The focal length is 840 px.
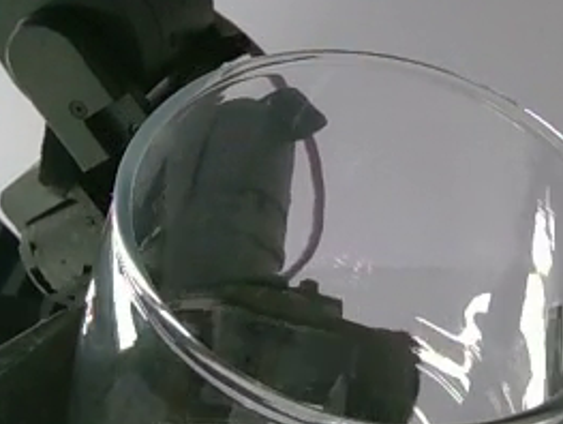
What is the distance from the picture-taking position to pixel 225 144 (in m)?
0.136

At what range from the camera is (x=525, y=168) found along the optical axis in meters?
0.135

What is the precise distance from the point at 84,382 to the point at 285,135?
0.052 m

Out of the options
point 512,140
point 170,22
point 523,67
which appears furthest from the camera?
point 523,67

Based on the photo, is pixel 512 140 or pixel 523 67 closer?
pixel 512 140

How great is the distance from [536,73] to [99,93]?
1.707 feet

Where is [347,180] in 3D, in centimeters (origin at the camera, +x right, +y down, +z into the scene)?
(1.2, -0.5, 14.7)

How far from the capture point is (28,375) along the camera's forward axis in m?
0.120

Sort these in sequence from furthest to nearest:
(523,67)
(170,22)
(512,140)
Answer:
(523,67)
(170,22)
(512,140)

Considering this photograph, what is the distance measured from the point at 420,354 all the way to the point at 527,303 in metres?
0.022

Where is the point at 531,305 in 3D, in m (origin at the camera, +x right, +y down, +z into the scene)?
(0.042, 0.016, 0.138)

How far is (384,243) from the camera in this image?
15.1 centimetres

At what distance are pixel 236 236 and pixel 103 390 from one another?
4.6 cm

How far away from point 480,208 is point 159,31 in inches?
7.14

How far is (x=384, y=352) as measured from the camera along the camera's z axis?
145 millimetres

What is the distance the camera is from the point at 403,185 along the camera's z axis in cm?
14.7

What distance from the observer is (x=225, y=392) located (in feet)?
0.289

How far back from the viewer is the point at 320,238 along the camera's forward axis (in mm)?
150

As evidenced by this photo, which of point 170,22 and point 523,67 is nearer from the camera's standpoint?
point 170,22

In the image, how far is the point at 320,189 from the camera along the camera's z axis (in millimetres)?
146

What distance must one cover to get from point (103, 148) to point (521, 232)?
0.633 feet

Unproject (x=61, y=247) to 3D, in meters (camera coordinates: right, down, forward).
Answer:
(-0.088, 0.014, 0.350)
